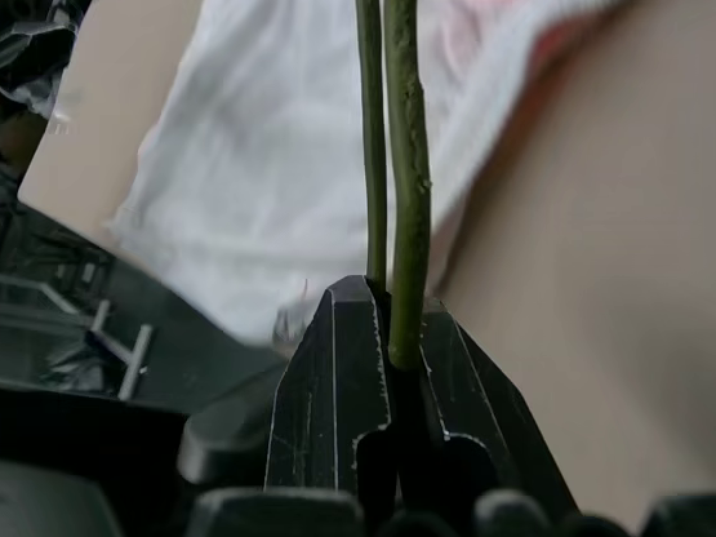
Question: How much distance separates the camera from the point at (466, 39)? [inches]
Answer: Around 8.7 in.

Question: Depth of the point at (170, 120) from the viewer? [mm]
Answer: I'd say 401 mm.

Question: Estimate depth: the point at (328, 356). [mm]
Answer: It's about 66 mm away.

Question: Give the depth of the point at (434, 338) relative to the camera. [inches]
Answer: Close to 2.8 in.

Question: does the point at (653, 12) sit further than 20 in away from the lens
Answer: no

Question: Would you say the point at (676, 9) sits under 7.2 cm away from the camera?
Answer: no

